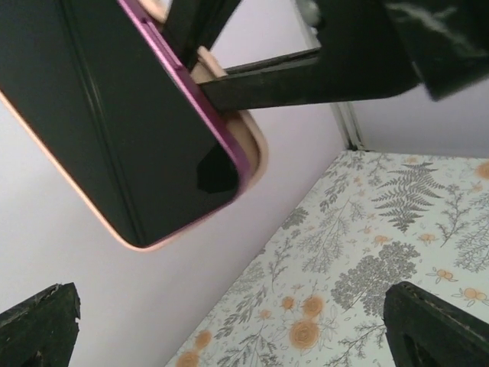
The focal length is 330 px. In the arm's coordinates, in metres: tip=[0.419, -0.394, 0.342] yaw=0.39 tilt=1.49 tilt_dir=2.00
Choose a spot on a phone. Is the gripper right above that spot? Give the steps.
Phone: at (75, 56)
Spot straight below the gripper: below the picture
Gap right in the picture ≈ -0.018 m
Gap up in the picture ≈ 0.051 m
Picture right, in the arm's axes = (cos(yaw), sin(yaw)) = (cos(0.39), sin(0.39)) = (0.925, 0.380)
Picture up, in the arm's axes = (-sin(yaw), cos(yaw)) = (-0.380, 0.925)
Move = gap right * picture right + gap up * picture up = -0.018 * (0.925, 0.380) + 0.051 * (-0.380, 0.925) = (-0.036, 0.040) m
Goal = tip + move = (0.419, -0.394) + (-0.036, 0.040) = (0.383, -0.354) m
Length of the move = sqrt((-0.036)^2 + 0.040^2) = 0.054 m
Lined up (within 0.02 m)? 0.054 >= 0.02, so no
